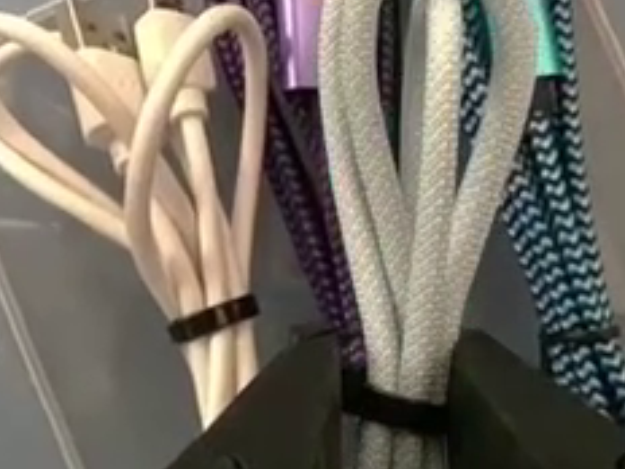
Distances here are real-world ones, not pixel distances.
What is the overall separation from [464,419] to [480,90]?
4.9 centimetres

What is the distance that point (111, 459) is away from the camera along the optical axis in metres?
0.17

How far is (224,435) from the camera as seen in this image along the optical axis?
0.247ft

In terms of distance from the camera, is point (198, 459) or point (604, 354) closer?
point (198, 459)

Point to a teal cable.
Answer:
(548, 216)

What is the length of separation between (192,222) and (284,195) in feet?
0.05

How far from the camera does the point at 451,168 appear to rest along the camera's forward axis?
110 millimetres

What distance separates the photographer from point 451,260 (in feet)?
0.35

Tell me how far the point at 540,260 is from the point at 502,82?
27 millimetres

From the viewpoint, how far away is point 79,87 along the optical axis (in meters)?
0.14

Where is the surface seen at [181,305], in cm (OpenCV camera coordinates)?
(-2.0, 1.1, 13.2)

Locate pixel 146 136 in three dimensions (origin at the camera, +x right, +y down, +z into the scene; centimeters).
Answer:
(-2.5, -1.5, 12.9)

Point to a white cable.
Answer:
[152,163]

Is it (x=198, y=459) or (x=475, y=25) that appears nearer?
(x=198, y=459)

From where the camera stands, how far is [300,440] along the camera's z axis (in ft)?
0.24

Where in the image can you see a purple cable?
(265, 41)

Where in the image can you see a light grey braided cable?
[408,149]

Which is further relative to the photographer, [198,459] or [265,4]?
[265,4]

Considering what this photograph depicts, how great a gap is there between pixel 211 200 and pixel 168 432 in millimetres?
57

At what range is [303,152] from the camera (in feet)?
0.43

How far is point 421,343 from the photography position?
4.10 inches
